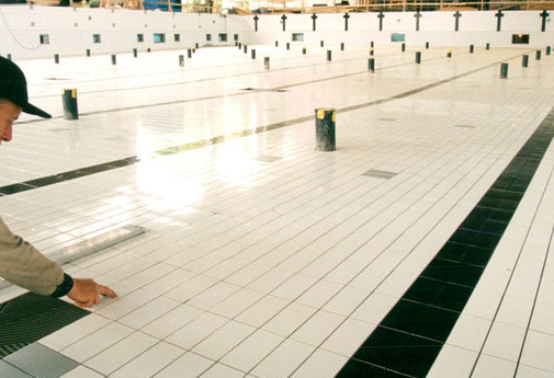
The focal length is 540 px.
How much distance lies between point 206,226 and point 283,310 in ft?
4.40

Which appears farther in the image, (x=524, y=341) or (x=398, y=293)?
(x=398, y=293)

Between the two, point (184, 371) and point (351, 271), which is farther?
point (351, 271)

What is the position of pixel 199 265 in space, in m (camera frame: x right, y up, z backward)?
(-0.47, -0.46, -3.35)

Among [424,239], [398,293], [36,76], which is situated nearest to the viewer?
[398,293]

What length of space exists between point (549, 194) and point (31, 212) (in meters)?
4.31

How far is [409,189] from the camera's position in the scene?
15.7ft

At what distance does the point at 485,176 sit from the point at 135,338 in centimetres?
380

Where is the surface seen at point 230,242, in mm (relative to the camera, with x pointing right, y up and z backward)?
(-305, -358, -3677)

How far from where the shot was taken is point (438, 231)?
383 cm

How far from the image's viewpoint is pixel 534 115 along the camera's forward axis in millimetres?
8475

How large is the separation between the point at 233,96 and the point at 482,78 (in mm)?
7085

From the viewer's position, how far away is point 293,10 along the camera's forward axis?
120 feet

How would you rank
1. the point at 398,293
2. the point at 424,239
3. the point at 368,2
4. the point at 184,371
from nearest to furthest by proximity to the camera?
the point at 184,371
the point at 398,293
the point at 424,239
the point at 368,2

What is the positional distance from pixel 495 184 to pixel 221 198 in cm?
251

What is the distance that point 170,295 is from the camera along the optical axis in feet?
9.87

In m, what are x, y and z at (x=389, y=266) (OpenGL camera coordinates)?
(0.69, -0.47, -3.28)

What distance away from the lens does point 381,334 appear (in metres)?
2.59

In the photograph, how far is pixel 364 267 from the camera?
3.27m

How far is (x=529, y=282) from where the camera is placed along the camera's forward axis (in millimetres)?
3062

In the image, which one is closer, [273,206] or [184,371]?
[184,371]

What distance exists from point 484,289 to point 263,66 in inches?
602

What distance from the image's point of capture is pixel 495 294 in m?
2.94
